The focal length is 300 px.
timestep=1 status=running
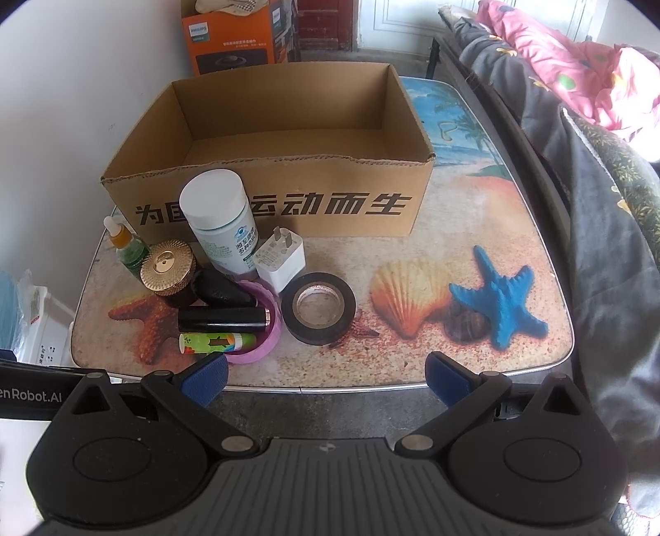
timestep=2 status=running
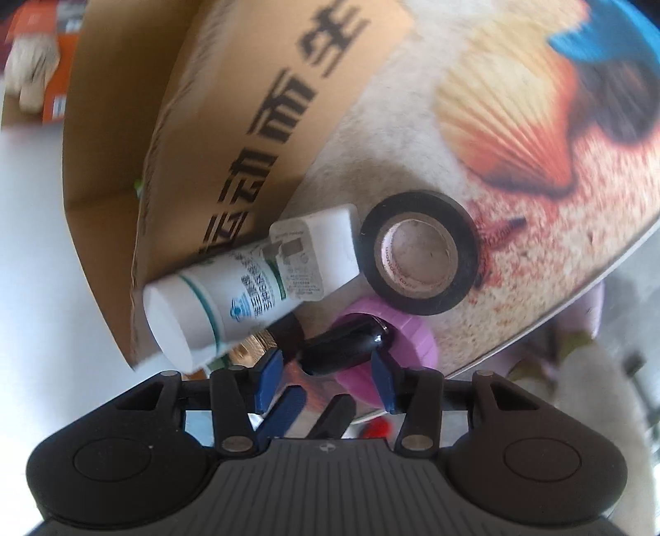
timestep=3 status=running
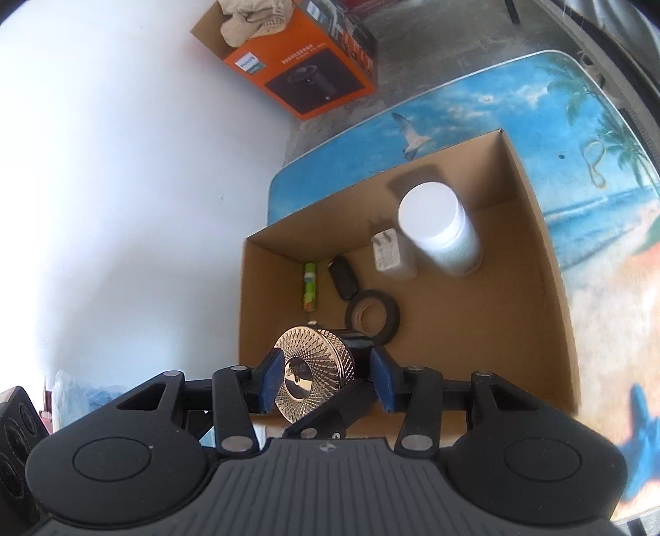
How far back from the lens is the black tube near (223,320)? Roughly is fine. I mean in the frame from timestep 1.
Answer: Around 0.23 metres.
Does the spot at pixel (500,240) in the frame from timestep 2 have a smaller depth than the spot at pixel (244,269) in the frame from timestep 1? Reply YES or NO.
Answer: YES.
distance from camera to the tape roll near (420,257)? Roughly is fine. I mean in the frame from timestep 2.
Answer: Around 0.16 metres.
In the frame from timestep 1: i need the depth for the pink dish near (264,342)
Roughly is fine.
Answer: Around 0.24 metres.
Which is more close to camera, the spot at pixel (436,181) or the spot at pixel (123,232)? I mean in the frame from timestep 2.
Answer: The spot at pixel (436,181).
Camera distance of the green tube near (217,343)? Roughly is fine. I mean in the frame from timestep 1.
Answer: Around 0.23 metres.
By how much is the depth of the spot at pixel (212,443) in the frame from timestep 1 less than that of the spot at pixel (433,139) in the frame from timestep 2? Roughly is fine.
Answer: 0.08 metres.
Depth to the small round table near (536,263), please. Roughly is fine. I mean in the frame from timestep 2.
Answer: Around 0.13 metres.
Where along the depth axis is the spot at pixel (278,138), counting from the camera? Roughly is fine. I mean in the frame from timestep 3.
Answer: Around 1.30 metres.
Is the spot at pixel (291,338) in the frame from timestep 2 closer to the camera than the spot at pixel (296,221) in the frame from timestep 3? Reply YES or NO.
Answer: YES.
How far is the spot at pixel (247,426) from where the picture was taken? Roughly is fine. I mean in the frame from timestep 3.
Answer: Around 0.06 metres.
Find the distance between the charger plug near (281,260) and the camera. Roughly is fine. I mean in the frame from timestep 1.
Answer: Around 0.25 metres.
